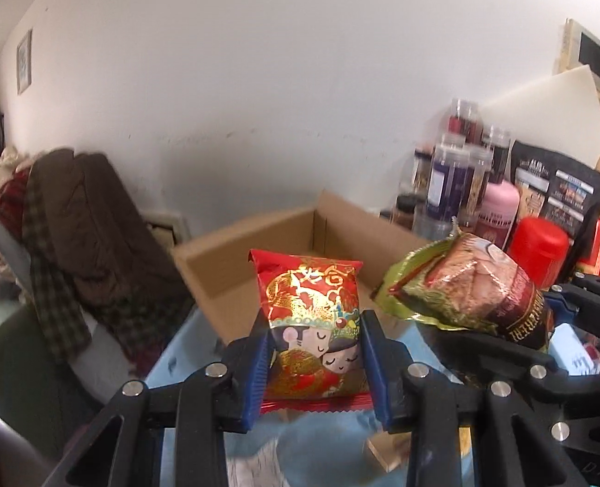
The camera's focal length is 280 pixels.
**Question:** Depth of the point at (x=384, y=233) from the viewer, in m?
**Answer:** Approximately 0.382 metres.

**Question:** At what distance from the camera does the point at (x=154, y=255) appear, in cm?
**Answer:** That's 82.8 centimetres.

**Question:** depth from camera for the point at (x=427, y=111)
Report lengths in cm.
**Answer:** Somewhere near 51.2 centimetres.

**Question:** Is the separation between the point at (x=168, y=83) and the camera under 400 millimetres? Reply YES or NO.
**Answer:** NO.

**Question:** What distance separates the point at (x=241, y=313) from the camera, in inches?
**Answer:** Its depth is about 15.6 inches.

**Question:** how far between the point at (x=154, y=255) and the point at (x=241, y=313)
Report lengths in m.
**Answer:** Roughly 0.582 metres in a straight line.

